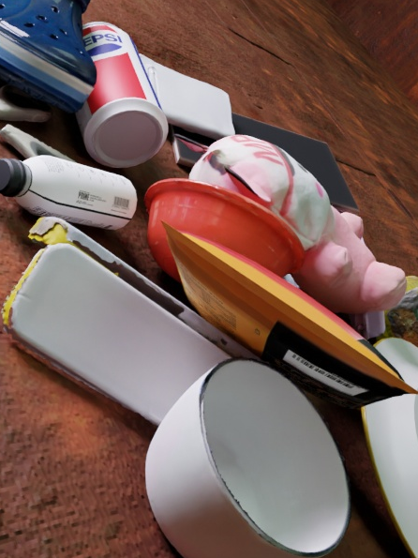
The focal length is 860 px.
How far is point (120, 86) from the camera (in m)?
0.71
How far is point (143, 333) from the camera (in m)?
0.51
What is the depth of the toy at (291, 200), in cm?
72.1
